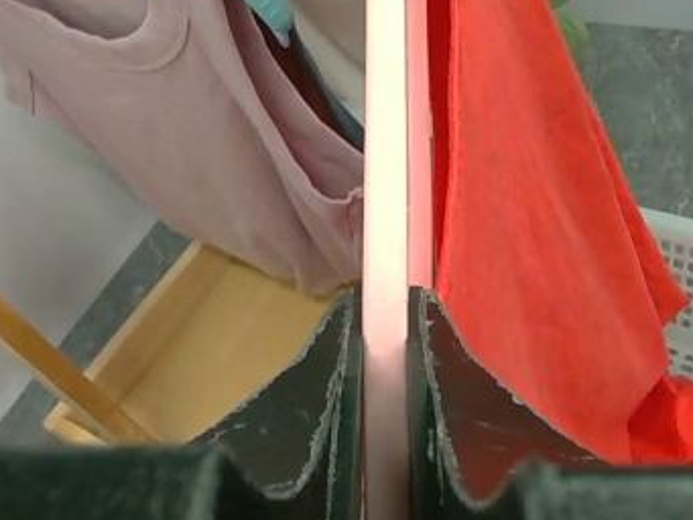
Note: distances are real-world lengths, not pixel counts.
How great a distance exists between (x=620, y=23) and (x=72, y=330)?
70.1 cm

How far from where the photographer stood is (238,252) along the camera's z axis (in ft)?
2.169

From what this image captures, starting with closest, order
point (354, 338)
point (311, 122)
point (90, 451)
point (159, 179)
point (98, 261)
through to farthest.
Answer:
point (90, 451) < point (354, 338) < point (311, 122) < point (159, 179) < point (98, 261)

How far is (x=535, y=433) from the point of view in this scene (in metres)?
0.084

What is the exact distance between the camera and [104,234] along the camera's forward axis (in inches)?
34.00

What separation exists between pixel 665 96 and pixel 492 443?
78.6 cm

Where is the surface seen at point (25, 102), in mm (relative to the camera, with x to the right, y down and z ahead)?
(-248, -123, 624)

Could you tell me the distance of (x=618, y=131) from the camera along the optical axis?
2.533 feet

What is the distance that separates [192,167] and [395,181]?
17.31 inches

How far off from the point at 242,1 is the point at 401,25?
0.834ft

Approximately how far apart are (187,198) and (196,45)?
21.0cm

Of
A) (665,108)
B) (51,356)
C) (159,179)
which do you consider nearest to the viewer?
(51,356)

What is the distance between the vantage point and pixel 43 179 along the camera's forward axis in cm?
79.1

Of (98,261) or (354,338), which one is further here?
(98,261)

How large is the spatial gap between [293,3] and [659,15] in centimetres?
44.5

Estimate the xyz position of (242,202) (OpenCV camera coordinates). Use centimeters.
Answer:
(-7.1, -4.1, 55.8)

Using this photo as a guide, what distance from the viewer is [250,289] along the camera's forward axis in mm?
784

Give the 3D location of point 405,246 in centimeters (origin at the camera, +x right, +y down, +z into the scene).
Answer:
(1.0, -0.2, 13.0)

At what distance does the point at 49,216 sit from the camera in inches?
31.67

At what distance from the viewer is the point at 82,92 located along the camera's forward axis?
1.784 ft

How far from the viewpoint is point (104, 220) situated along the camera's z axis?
0.859m

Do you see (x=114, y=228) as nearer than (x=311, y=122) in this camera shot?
No
